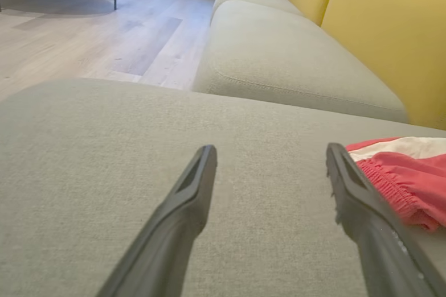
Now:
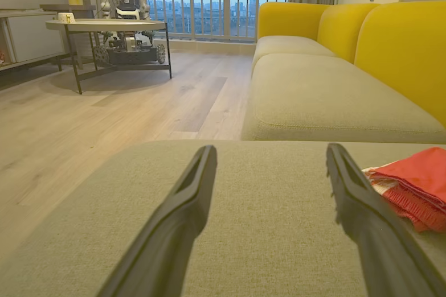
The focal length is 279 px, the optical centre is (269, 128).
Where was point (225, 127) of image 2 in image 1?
[174, 74]
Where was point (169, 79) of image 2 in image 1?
[113, 10]
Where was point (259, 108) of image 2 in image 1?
[217, 57]
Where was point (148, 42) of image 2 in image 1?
out of view
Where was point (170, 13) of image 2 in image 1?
out of view
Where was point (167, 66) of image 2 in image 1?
out of view
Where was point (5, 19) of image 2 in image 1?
out of view
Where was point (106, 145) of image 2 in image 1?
[27, 77]
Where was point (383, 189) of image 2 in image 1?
hidden
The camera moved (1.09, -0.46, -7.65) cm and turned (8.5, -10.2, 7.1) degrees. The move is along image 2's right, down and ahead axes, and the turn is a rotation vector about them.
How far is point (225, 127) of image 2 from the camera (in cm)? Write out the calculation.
Same point in image 1: (174, 74)
Lens distortion: small
With the camera's turn undone = (174, 74) rotated by (-8.5, 10.2, -7.1) degrees = (225, 126)
Disparity in y = 126 − 127 = -1 px, too small to triangulate
Depth by eye ≈ 152.9 cm
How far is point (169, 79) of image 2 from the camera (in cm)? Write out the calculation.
Same point in image 1: (113, 10)
Lens distortion: small
With the camera's turn undone = (113, 10) rotated by (-8.5, 10.2, -7.1) degrees = (169, 78)
Disparity in y = 78 − 79 = -1 px, too small to triangulate
Depth by eye ≈ 242.2 cm
